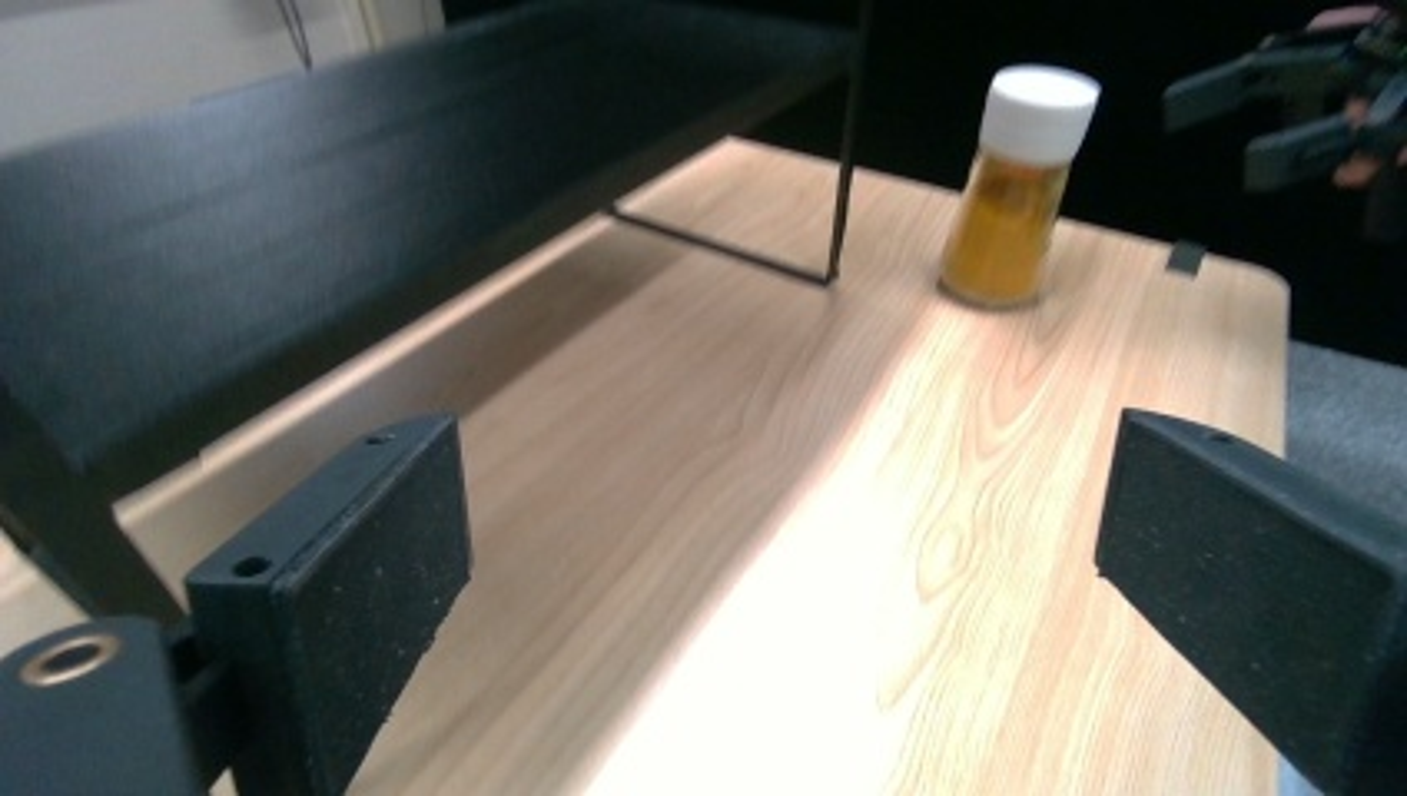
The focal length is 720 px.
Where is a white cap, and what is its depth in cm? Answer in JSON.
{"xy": [1043, 97], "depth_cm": 49.4}
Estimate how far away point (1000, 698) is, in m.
0.322
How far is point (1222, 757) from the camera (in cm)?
30.3
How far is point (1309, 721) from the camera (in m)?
0.069
